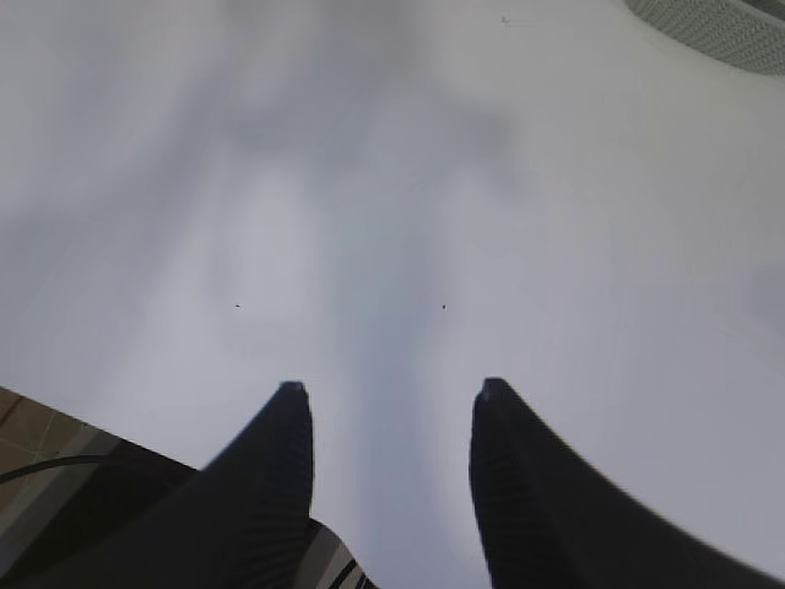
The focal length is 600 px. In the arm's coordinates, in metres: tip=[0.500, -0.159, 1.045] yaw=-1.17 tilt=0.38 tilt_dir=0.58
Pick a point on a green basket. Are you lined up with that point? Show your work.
Green basket: at (737, 31)
Going straight down, the gripper lands at: (412, 293)
Offset right in the picture ≈ 0.175 m
Offset up in the picture ≈ 0.142 m
Picture right, in the arm's axes = (cos(yaw), sin(yaw)) = (cos(-1.17), sin(-1.17)) = (0.390, -0.921)
Picture up, in the arm's axes = (-sin(yaw), cos(yaw)) = (0.921, 0.390)
Move = offset right · picture right + offset up · picture up = 0.175 · (0.390, -0.921) + 0.142 · (0.921, 0.390) = (0.199, -0.106) m
New position = tip + move = (0.500, -0.159) + (0.199, -0.106) = (0.699, -0.265) m
Length of the move = √(0.199² + (-0.106)²) = 0.225 m
Lined up (within 0.02 m)? 0.225 ≥ 0.02, so no
